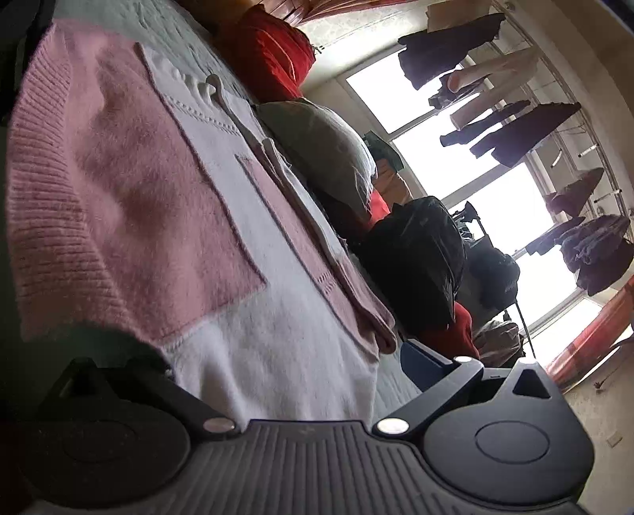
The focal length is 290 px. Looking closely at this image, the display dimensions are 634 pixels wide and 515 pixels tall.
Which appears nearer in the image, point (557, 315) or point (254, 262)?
point (254, 262)

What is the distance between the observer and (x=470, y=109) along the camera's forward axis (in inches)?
62.30

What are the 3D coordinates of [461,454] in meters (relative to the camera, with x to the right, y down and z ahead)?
(0.031, 0.037, 0.045)

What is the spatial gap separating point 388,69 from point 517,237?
2.049 m

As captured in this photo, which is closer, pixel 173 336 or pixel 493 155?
pixel 173 336

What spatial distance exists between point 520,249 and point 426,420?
9.854ft

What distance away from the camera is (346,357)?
0.841 ft

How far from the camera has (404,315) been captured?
783 mm

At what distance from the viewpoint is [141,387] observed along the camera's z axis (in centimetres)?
7.1

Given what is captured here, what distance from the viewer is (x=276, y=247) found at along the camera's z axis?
10.20 inches

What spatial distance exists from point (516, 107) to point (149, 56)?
2571mm

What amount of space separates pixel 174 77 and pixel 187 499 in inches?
14.13

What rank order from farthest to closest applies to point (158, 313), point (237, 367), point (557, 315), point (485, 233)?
point (557, 315), point (485, 233), point (237, 367), point (158, 313)

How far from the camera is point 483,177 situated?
7.567ft

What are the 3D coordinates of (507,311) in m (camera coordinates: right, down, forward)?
(1.529, 0.298, 1.853)

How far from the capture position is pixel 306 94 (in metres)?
2.445

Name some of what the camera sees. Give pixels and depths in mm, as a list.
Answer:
- sweater (138, 190): 135 mm
- red cushion (269, 47): 892 mm

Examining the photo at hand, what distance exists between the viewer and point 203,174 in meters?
0.201
